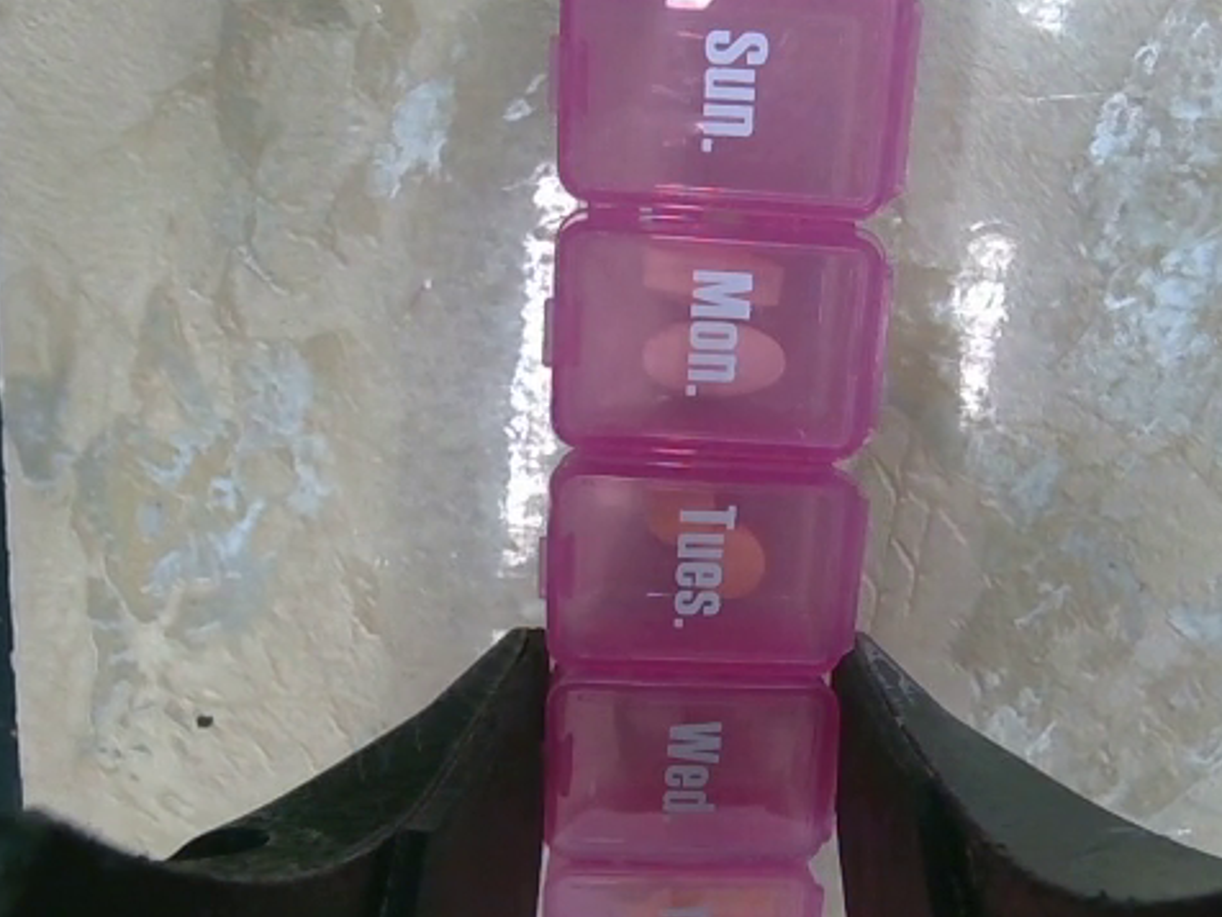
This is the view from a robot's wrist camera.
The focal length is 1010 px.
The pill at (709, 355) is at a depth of 11.9 cm.
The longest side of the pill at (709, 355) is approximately 1.7 cm.
